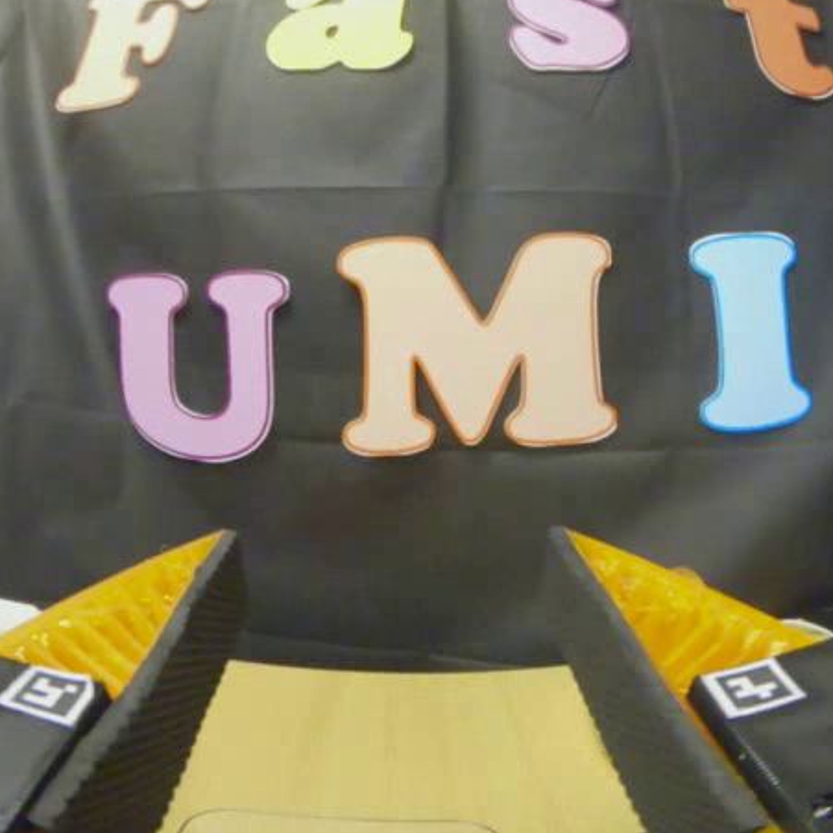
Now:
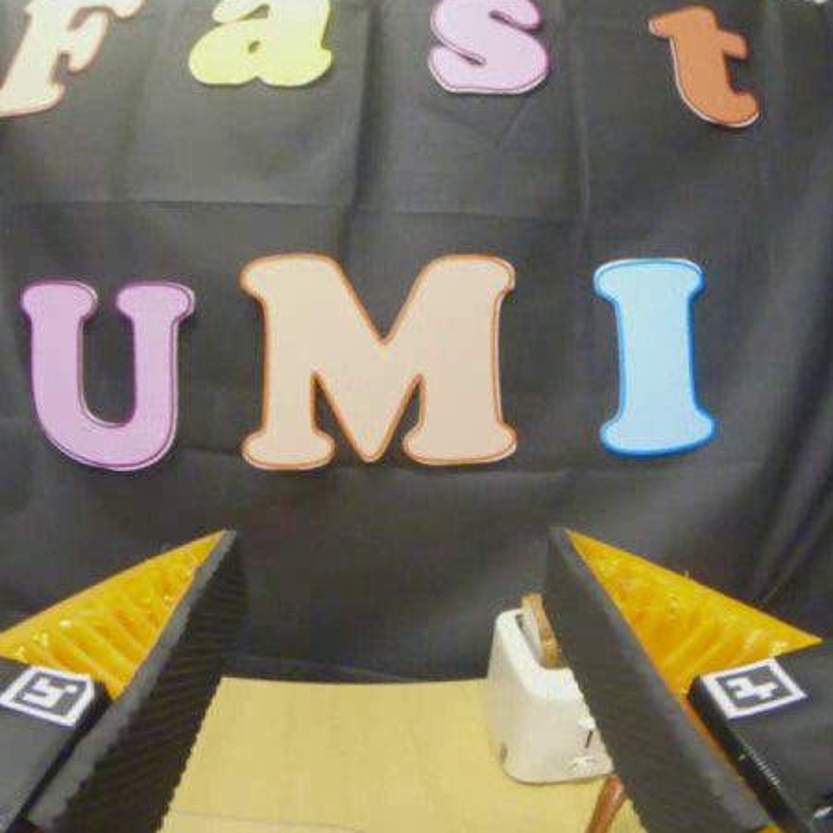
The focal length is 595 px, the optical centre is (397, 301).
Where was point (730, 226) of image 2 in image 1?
[820, 198]
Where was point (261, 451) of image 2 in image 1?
[361, 438]
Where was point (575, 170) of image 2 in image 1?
[664, 146]
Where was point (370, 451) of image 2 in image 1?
[471, 435]
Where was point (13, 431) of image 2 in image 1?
[103, 427]
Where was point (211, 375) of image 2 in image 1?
[308, 363]
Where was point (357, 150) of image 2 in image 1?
[446, 131]
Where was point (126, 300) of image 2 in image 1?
[218, 290]
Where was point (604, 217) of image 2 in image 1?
[696, 191]
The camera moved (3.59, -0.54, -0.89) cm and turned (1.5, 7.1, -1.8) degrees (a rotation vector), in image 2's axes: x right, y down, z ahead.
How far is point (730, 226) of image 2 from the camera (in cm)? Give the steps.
In image 1: (820, 198)
Lens distortion: too large to triangulate
Depth: about 87.5 cm
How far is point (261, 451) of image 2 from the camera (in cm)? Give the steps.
In image 1: (361, 438)
Lens distortion: too large to triangulate
Depth: about 75.7 cm
